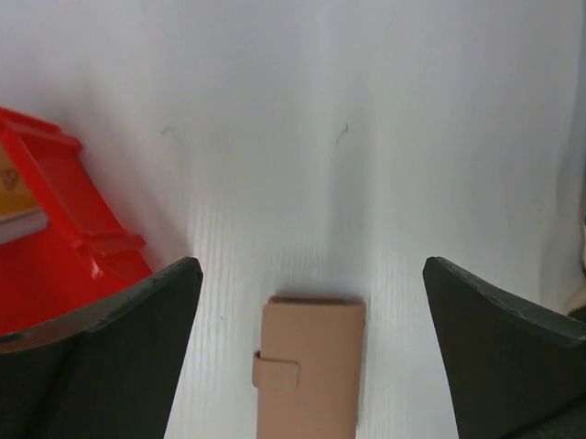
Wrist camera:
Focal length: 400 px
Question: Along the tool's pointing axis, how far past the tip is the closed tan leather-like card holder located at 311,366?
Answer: 1.5 cm

